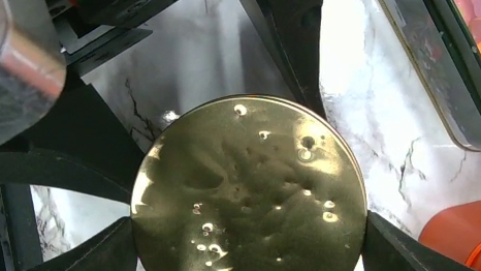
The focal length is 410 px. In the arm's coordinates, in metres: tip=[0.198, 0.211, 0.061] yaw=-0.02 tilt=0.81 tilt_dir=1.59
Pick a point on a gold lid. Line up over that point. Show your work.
Gold lid: pixel (248, 209)
Going straight down, the gripper lands at: (251, 224)
Error right in the picture ≈ 0.000 m
Error up in the picture ≈ 0.008 m
Picture right, in the arm's axes = (cos(yaw), sin(yaw)) = (cos(-0.02), sin(-0.02)) = (1.000, -0.020)
Picture up, in the arm's axes = (-sin(yaw), cos(yaw)) = (0.020, 1.000)
Move = error right · picture right + error up · picture up = 0.000 · (1.000, -0.020) + 0.008 · (0.020, 1.000) = (0.000, 0.008) m
Goal = tip + move = (0.198, 0.211) + (0.000, 0.008) = (0.198, 0.219) m
Length of the move = √(0.000² + 0.008²) = 0.008 m
Lined up before the move (within 0.02 m)? 0.008 < 0.02, so yes
